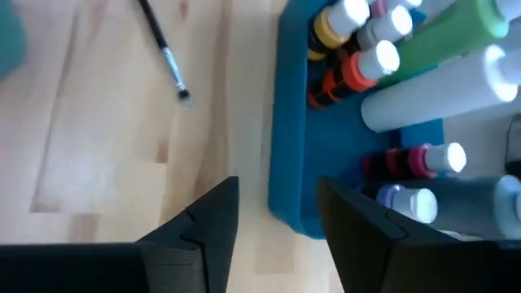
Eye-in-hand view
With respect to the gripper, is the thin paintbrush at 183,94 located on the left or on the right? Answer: Left, no doubt.
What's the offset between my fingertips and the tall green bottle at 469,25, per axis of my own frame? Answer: Should be 17.3 cm right, 7.2 cm up and 15.6 cm forward.
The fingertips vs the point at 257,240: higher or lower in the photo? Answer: The fingertips are higher in the photo.
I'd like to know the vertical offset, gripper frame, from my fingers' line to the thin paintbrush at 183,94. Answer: About 1.4 cm up.
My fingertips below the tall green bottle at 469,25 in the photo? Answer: Yes.
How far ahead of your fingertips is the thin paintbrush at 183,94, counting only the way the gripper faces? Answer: Approx. 14.3 cm.
